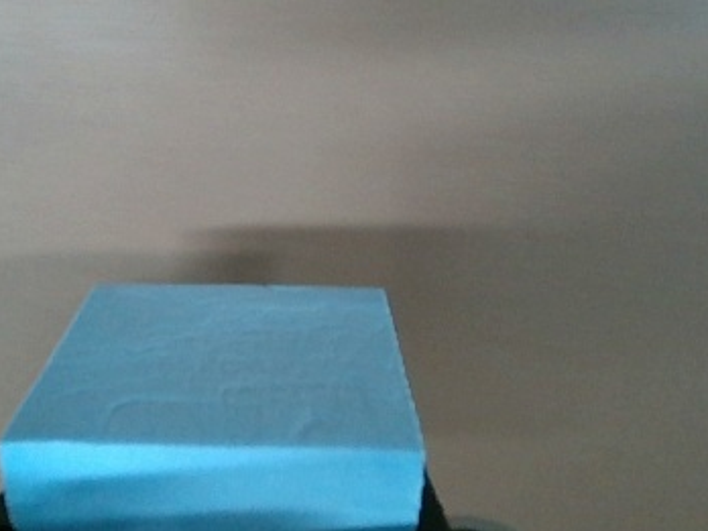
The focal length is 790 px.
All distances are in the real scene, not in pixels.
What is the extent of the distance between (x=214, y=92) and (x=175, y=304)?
0.226 feet

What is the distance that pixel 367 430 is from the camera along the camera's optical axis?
0.123 meters

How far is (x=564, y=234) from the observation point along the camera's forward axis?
0.217 metres

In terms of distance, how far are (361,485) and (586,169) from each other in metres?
0.123

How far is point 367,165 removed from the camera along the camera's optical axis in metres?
0.208

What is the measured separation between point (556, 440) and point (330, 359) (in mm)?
118

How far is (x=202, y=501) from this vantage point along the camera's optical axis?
11.9 cm

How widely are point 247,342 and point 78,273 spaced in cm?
8.9

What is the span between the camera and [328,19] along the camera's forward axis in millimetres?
195

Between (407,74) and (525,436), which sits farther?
(525,436)

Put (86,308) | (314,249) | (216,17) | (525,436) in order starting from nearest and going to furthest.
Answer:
1. (86,308)
2. (216,17)
3. (314,249)
4. (525,436)

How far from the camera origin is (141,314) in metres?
0.150

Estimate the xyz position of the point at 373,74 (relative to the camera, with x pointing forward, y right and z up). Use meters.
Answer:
(0.200, 0.005, 0.049)

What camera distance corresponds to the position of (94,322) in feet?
0.479

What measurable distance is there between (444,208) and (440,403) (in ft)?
0.186

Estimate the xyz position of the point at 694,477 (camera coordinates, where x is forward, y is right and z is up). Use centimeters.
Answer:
(24.1, 9.7, -6.0)

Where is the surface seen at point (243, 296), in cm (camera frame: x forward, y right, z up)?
(16.0, -2.3, -0.6)

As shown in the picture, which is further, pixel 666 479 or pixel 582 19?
pixel 666 479

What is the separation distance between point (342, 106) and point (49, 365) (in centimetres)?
10.4

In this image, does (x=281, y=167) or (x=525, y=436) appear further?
(x=525, y=436)

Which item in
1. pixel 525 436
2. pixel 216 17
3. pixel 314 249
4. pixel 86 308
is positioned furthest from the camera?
pixel 525 436

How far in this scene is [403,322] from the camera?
0.222 meters

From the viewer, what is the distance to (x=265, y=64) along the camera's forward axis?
19.8cm
